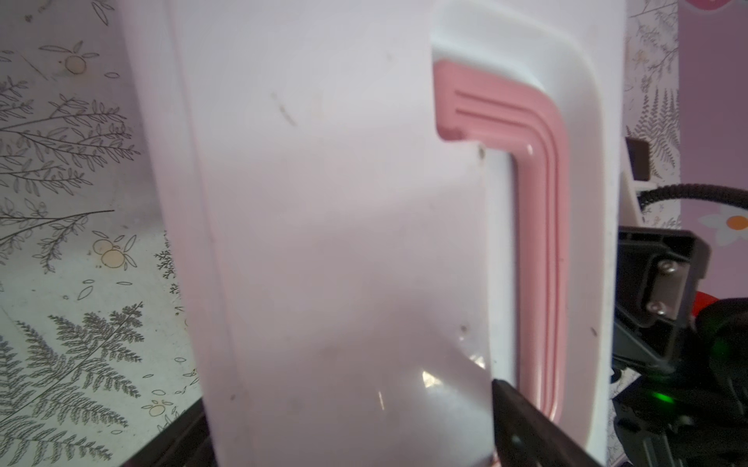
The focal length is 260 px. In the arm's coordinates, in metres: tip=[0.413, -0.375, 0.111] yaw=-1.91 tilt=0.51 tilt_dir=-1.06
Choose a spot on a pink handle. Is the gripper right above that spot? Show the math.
Pink handle: pixel (494, 111)
Spot straight below the gripper: (312, 304)
Gap right in the image ≈ 0.033 m
Gap up in the image ≈ 0.088 m
Image right, in the arm's axes = (cos(yaw), sin(yaw)) = (cos(-1.91), sin(-1.91)) = (-0.333, -0.943)
Image up, in the arm's axes = (-sin(yaw), cos(yaw)) = (0.943, -0.333)
Move = gap right × image right + gap up × image up = 0.033 × (-0.333, -0.943) + 0.088 × (0.943, -0.333) = (0.072, -0.060) m
New position = tip + move = (0.413, -0.375) + (0.072, -0.060) = (0.485, -0.435) m
Length of the move = √(0.072² + (-0.060)²) = 0.094 m
Lined up (within 0.02 m)? 0.094 ≥ 0.02, so no
